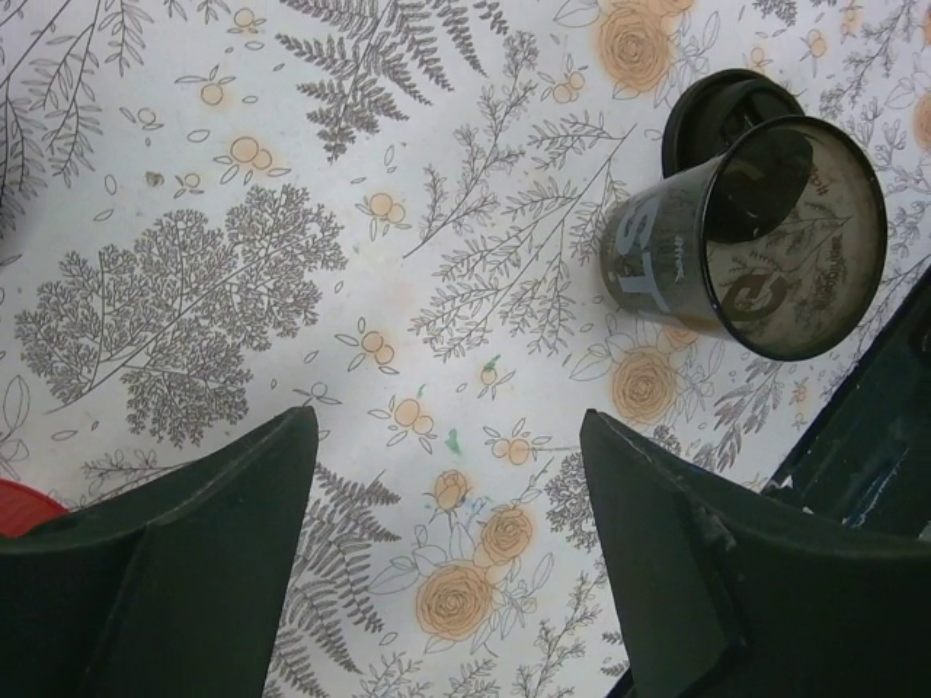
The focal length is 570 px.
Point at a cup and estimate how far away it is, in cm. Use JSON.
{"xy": [754, 247], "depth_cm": 25.5}
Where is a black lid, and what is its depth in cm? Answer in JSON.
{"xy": [729, 102], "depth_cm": 27.7}
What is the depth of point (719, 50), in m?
0.299
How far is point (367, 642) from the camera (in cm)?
27.0
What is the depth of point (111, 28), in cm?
21.6
